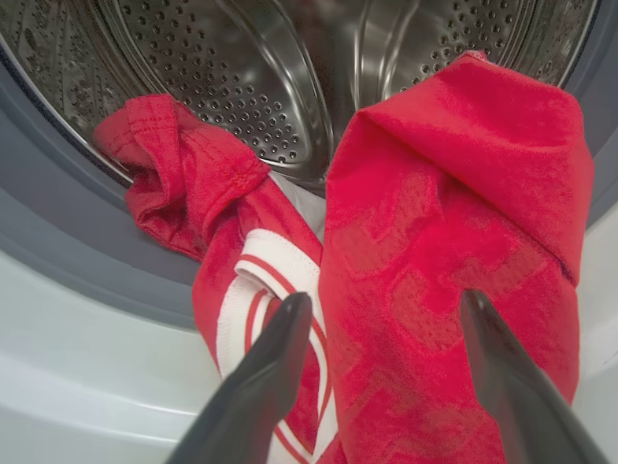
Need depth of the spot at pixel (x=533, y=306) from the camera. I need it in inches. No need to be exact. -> Approx. 5 inches
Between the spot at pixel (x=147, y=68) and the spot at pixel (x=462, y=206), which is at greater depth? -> The spot at pixel (x=147, y=68)
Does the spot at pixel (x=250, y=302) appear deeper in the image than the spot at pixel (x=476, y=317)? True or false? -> True
